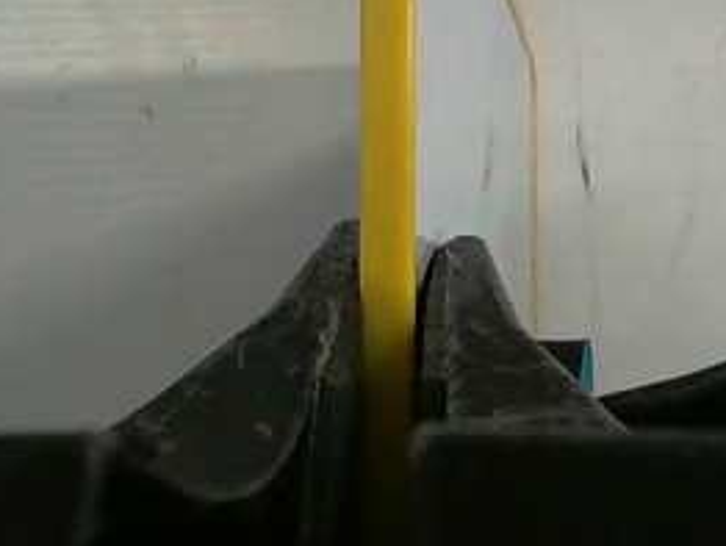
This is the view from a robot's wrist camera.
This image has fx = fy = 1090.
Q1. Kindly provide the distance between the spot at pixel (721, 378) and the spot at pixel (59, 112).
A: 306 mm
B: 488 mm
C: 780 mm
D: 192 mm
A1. D

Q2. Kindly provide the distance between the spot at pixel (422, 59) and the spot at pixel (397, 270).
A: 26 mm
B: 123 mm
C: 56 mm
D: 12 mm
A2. A

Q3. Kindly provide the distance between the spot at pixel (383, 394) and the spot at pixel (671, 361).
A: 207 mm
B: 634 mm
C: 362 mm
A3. C

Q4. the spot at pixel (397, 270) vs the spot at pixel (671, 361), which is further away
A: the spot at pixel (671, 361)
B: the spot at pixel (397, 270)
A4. A

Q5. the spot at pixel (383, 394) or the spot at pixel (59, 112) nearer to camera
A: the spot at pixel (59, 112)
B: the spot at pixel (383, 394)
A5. B

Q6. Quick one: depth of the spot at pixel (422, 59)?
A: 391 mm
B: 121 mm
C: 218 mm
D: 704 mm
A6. B

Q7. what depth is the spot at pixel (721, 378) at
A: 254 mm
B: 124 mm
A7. A

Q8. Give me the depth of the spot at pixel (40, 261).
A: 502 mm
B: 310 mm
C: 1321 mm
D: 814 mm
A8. B

